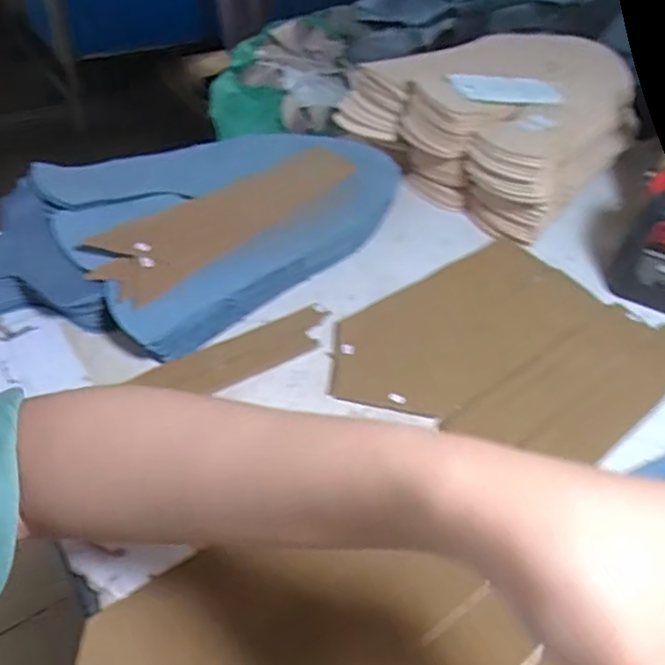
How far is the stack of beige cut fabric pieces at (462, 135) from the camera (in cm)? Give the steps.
Edge pixels: (332, 120), (637, 120)
Actual size ~ 31.0 cm
Size in the image = 637 - 332 = 305 px
Focal length ~ 640 px
Distance = focal length * actual size / size in the image = 640 * 31.0 / 305 = 65.0 cm
